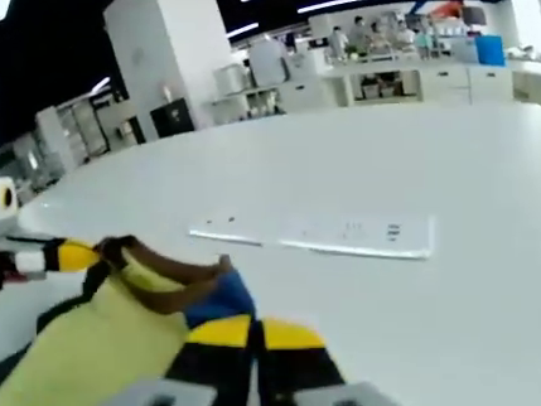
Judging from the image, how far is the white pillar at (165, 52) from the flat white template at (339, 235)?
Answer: About 2.74m apart.
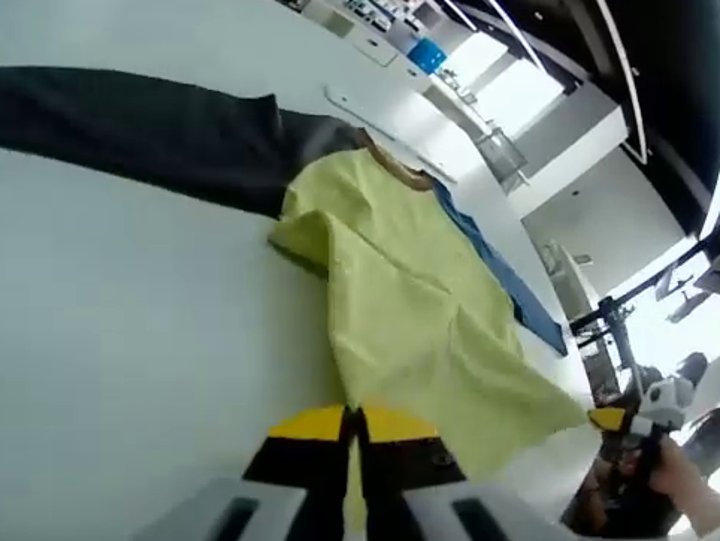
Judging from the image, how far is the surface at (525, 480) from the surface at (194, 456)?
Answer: About 0.30m apart.
